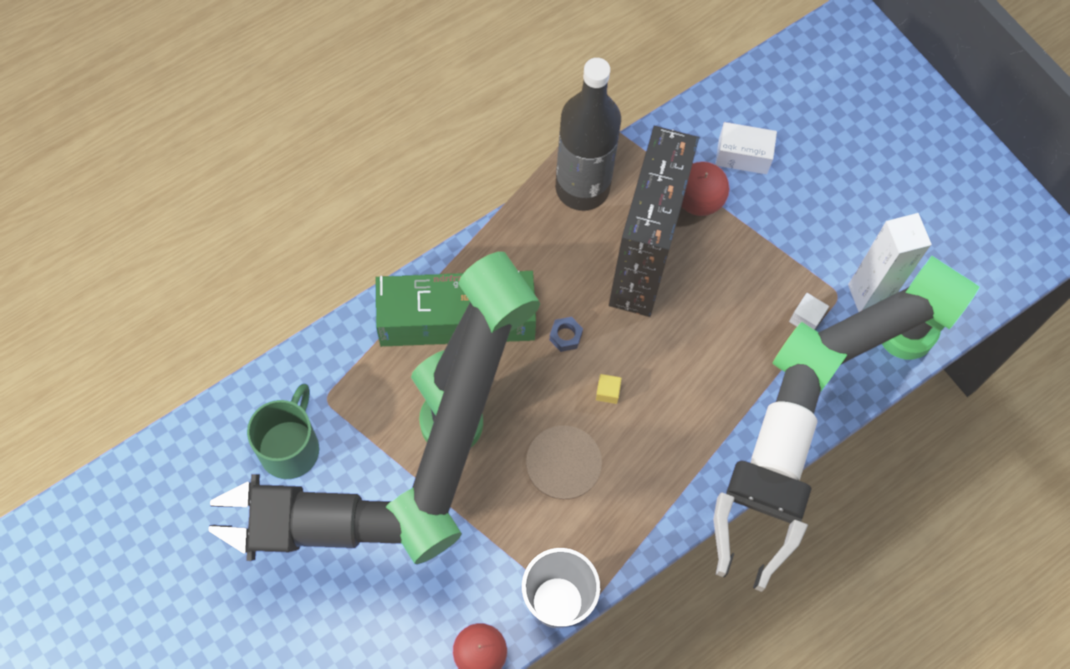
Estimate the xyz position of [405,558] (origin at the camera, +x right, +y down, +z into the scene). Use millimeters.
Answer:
(-160, 277, 1718)

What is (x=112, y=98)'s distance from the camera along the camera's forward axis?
2.628 meters

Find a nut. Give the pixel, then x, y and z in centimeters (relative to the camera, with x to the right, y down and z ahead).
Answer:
(569, 325), at (4.5, -1.1, 181.6)

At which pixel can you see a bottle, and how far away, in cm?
(588, 141), 171.3 cm

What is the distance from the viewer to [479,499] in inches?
68.68

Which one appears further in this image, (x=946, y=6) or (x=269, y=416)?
(x=946, y=6)

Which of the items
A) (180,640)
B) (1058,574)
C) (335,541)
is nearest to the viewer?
(335,541)

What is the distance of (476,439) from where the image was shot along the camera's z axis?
1.757 metres

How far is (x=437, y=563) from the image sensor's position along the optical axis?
1.717 m

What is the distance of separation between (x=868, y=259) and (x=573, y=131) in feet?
1.349

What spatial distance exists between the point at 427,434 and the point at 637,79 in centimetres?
116.5

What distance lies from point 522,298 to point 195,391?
1.153m

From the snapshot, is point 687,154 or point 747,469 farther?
point 687,154

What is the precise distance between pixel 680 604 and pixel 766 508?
2.778 ft

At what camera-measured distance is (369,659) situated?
1.673 m

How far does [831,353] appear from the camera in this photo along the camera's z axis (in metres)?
1.557

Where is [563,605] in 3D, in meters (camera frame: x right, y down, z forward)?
(0.034, 0.331, 1.696)

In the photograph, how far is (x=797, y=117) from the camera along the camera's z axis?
1952mm

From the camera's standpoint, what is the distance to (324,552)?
1718 mm
